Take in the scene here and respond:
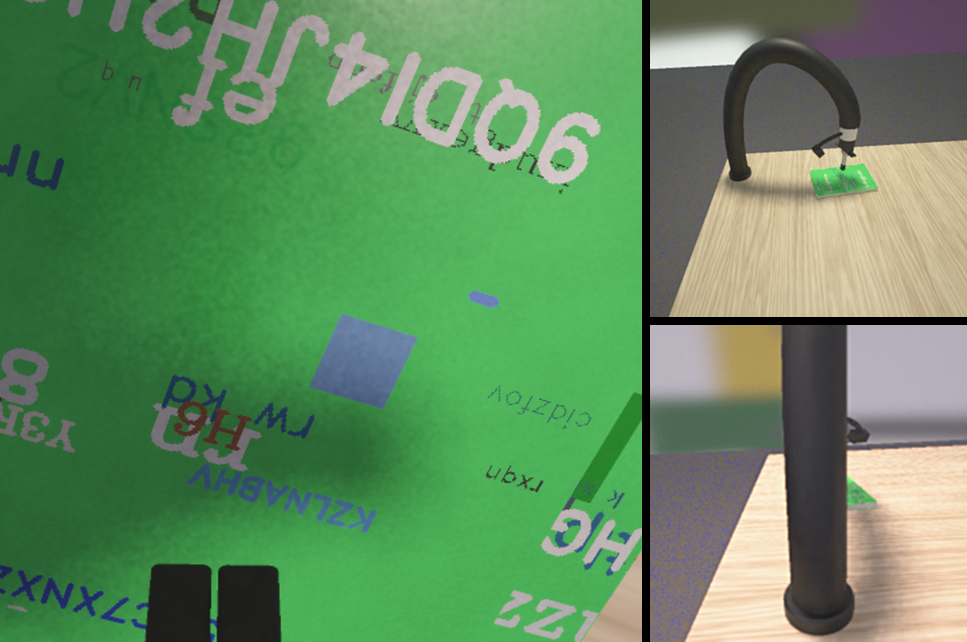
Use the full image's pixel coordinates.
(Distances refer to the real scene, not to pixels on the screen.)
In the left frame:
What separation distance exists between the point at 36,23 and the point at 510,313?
0.079 meters

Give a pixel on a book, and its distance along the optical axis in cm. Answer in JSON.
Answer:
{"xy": [228, 306], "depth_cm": 16.2}

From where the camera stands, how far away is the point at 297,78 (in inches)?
5.77

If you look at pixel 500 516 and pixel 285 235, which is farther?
pixel 500 516

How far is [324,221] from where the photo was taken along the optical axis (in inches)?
6.17

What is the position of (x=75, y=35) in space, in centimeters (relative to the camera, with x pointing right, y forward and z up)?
(-3.2, 14.2, 3.7)

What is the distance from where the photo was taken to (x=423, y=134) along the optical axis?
0.498ft

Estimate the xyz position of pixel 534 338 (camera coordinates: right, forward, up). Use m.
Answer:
(0.032, 0.168, -0.003)

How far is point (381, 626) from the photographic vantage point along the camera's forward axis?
0.635 ft

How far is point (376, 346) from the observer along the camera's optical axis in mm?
167

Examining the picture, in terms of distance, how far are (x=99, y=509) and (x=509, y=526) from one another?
68mm

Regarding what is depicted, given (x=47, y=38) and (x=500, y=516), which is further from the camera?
(x=500, y=516)

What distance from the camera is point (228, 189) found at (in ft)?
0.503

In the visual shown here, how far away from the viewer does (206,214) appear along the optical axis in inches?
6.09

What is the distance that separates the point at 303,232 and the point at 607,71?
46mm

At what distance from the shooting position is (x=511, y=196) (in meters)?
0.157
